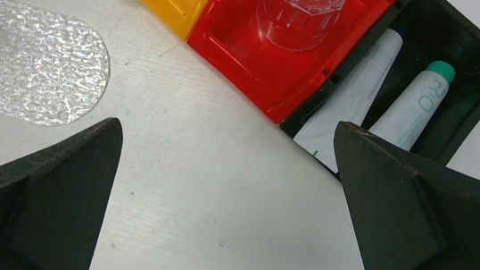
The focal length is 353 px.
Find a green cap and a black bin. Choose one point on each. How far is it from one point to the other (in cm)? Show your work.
Green cap: pixel (442, 70), depth ≈ 34.9 cm
Black bin: pixel (476, 63), depth ≈ 33.1 cm
Offset across the image ≈ 2.3 cm
Depth offset = 34.9 − 33.1 = 1.8 cm
Total distance = √(offset across the image² + depth offset²) = √(2.3² + 1.8²) = 2.9 cm
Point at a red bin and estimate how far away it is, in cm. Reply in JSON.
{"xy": [240, 68], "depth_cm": 32.9}
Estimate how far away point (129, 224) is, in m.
0.349
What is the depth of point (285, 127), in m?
0.329
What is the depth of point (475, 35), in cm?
30.7
